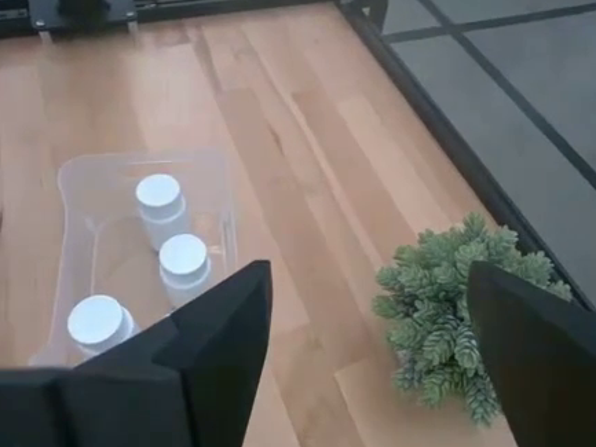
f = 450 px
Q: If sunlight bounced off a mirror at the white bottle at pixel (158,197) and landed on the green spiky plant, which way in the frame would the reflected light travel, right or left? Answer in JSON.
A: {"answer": "right"}
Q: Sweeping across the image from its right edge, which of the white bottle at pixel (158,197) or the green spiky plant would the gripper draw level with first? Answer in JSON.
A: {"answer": "the green spiky plant"}
